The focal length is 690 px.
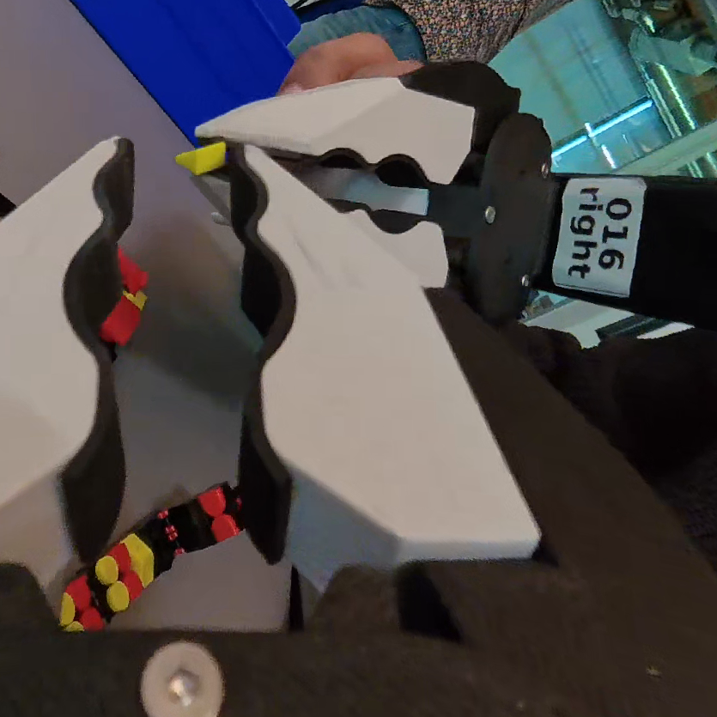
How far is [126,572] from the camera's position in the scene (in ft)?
0.739

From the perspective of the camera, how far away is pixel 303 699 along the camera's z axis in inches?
2.20

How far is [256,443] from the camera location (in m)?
0.076

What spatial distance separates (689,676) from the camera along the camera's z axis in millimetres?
69

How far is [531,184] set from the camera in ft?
0.830

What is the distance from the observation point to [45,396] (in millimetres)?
74

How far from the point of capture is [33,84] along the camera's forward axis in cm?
30.6
